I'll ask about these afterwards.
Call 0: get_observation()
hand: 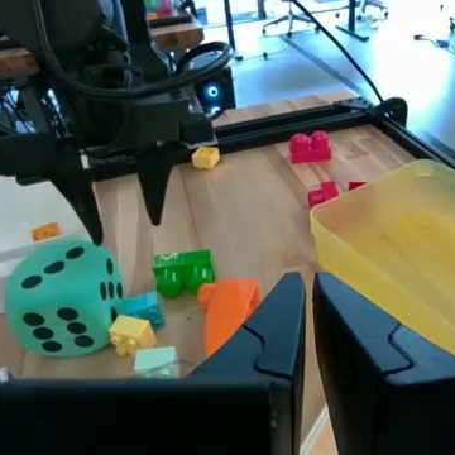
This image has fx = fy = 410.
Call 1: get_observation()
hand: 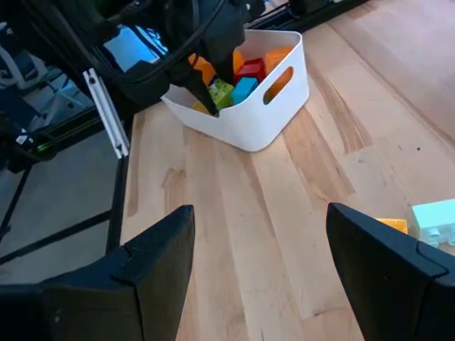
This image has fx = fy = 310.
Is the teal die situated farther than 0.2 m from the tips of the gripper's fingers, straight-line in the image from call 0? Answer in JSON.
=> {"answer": true}
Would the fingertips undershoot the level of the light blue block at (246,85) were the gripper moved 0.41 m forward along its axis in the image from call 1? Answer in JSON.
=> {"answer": false}
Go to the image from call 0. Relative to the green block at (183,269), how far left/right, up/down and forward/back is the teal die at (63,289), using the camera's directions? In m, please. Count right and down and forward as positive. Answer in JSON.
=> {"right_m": -0.083, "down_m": 0.007, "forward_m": -0.085}
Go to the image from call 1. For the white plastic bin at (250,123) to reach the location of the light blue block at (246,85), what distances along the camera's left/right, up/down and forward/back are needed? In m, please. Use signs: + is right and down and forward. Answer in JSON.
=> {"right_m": -0.003, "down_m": -0.048, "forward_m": 0.018}
